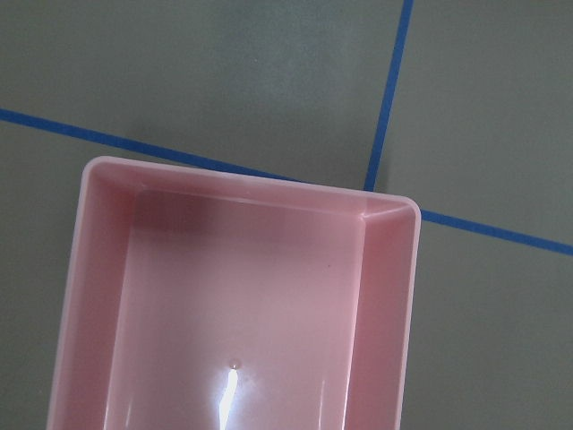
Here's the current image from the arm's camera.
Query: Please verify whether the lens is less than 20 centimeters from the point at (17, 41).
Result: no
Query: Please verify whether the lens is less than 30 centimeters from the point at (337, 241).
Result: no
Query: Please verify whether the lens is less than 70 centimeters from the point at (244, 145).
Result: yes
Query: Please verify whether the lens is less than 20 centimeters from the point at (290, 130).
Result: no
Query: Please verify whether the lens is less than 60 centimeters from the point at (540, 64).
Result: yes
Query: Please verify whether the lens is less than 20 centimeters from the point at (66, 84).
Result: no
